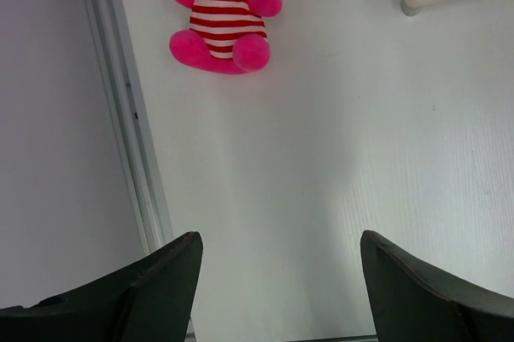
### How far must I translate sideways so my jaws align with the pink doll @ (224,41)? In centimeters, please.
5.9 centimeters to the left.

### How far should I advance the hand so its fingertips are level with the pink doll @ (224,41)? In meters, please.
0.269 meters.

